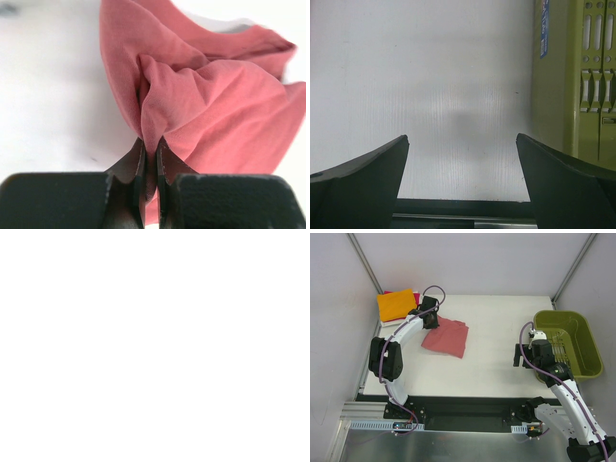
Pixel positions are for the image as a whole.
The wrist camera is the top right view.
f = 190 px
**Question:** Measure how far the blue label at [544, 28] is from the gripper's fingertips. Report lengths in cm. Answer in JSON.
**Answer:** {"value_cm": 17.0}

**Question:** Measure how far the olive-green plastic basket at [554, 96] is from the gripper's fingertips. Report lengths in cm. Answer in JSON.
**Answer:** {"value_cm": 9.5}

